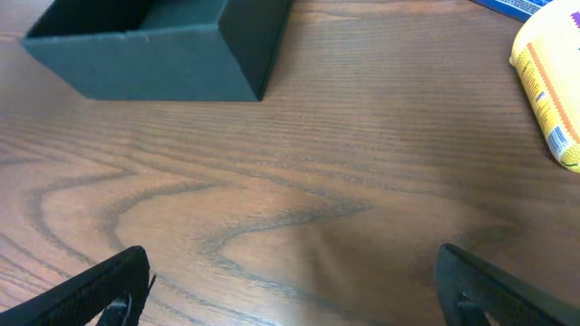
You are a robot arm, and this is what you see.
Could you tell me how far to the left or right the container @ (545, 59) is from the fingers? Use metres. Right: 0.143 m.
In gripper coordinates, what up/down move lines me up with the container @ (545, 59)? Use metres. Up: 0.056 m.
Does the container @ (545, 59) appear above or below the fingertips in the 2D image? Above.
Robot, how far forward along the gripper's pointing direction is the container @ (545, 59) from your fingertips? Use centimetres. 10.0 cm.
